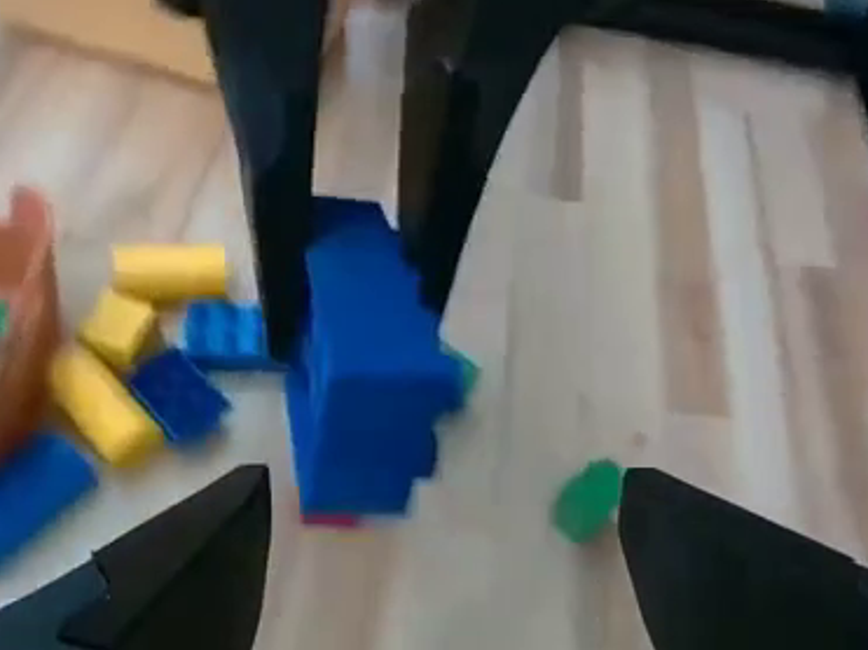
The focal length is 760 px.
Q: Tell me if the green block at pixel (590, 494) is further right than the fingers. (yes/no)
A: Yes.
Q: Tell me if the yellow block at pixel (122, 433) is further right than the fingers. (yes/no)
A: No.
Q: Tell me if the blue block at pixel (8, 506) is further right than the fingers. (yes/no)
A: No.
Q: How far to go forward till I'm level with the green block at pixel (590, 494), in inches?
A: 8.7 in.
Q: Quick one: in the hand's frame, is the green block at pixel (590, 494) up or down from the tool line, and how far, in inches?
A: 4.8 in down.
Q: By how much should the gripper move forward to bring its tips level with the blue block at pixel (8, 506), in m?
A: 0.196 m.
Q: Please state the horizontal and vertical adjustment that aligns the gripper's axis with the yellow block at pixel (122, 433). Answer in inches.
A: 5.1 in left and 3.6 in down.
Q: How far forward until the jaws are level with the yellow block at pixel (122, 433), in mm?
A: 222 mm.
